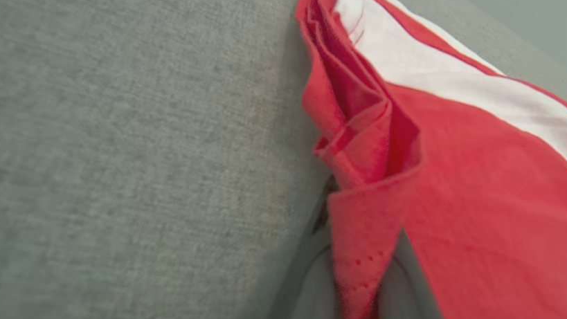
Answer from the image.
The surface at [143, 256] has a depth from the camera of 0.08 metres.
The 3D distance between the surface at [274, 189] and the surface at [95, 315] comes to 0.05 metres.
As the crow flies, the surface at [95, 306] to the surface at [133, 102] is 0.05 metres.
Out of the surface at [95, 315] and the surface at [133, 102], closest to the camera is the surface at [95, 315].
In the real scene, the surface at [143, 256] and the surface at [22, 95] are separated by 0.05 metres, point to point.
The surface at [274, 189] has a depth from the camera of 0.10 metres.
